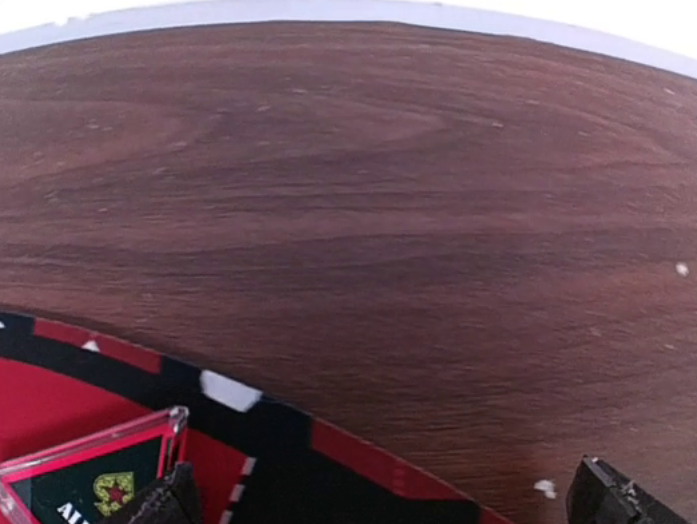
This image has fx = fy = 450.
> Please determine how far apart the point at 365,190 and the point at 46,251 are. Answer in millimetres. Leave out the unit.
103
> Q: distance between the point at 447,329 and the point at 160,455? Answer in millimetres. Leave out the unit.
82
> What's nearer the camera in this picture, the point at 377,425 or the point at 365,190?
point at 377,425
> How much distance lies between the point at 580,27 and the point at 415,119, point to point? Answer in millimetres. Leave out the unit.
109
> Given 60 millimetres, is the point at 46,251 nearer the camera than that? Yes or no?
no
> Depth estimate for the point at 415,119, please. Answer in millimetres. Leave out the unit.
142
